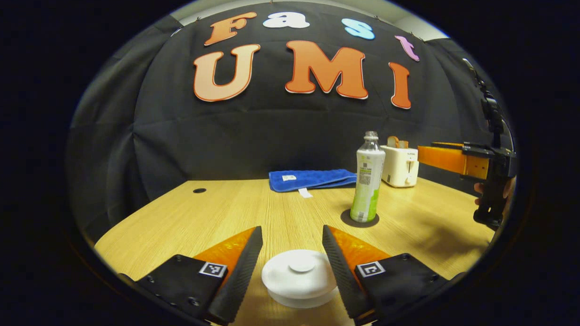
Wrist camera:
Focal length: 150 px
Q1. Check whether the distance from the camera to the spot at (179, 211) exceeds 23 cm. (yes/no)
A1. yes

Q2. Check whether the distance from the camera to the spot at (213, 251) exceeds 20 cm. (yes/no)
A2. no

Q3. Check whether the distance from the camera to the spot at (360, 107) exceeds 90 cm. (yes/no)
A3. no

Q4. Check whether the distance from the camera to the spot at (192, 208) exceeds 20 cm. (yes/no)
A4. yes

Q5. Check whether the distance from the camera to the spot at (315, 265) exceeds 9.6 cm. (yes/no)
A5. yes

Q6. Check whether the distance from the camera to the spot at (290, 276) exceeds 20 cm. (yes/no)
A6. no

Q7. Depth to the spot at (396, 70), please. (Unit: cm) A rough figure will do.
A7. 45 cm

